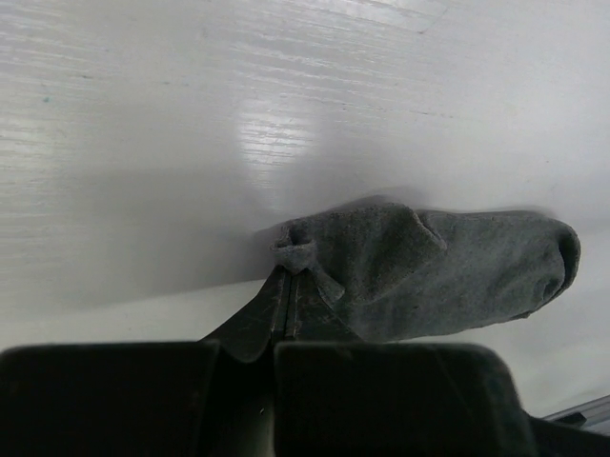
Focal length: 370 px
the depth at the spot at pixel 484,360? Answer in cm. 3.3 centimeters.
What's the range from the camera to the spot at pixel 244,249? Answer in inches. 5.5 inches.
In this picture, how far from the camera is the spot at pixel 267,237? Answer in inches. 5.5 inches.
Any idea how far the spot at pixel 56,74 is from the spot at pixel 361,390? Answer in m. 0.102 meters.
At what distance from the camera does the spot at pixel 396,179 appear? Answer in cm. 14.5 centimeters.
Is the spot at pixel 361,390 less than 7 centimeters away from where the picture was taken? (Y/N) Y.
